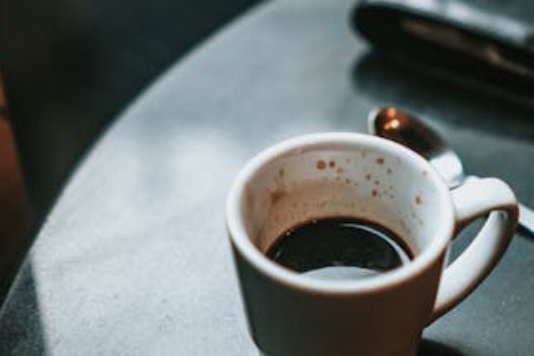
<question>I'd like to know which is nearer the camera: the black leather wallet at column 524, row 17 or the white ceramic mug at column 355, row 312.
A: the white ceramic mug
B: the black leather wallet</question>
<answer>A: the white ceramic mug</answer>
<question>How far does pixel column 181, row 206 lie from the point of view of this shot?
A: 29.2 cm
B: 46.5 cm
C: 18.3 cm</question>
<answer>B: 46.5 cm</answer>
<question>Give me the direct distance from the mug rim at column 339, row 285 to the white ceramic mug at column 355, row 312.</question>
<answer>0.8 cm</answer>
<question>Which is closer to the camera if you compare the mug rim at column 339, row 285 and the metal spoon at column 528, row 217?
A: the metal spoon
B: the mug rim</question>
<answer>B: the mug rim</answer>
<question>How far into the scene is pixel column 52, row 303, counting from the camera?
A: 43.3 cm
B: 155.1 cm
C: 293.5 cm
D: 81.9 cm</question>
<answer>A: 43.3 cm</answer>
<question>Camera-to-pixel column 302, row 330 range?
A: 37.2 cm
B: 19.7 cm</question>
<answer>A: 37.2 cm</answer>
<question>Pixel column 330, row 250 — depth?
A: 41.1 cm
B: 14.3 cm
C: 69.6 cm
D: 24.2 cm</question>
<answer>A: 41.1 cm</answer>
